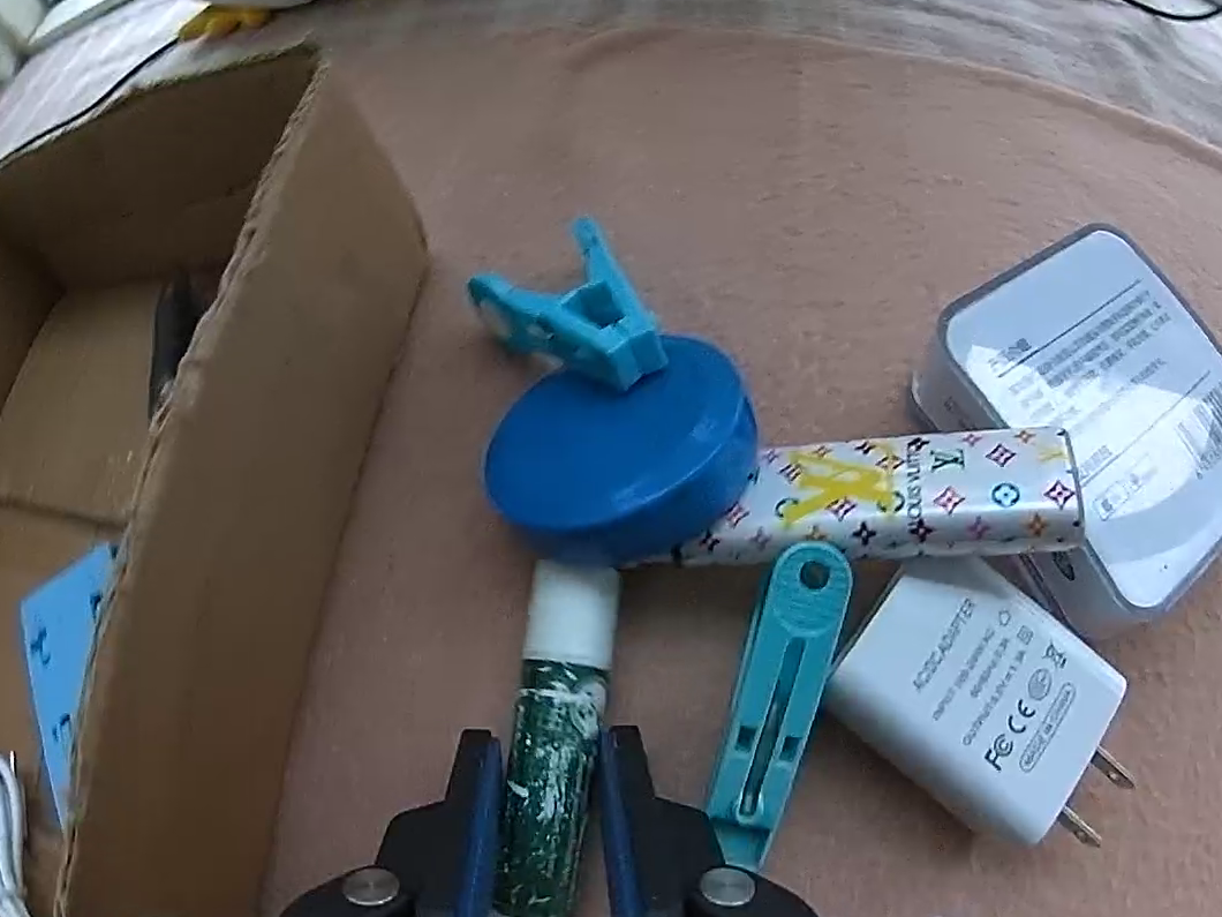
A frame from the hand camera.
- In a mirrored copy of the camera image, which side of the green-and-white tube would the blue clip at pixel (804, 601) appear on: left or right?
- Left
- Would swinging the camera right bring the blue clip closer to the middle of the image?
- Yes
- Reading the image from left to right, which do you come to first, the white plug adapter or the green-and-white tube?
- The green-and-white tube
